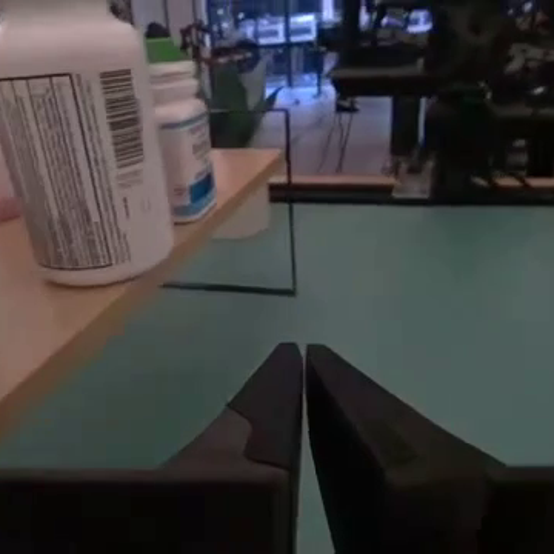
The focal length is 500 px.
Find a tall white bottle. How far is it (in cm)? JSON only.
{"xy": [77, 140], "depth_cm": 18.9}
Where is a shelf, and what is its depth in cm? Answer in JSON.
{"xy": [71, 325], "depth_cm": 18.8}
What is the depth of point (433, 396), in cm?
35.6
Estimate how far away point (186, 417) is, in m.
0.357
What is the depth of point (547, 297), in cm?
46.0
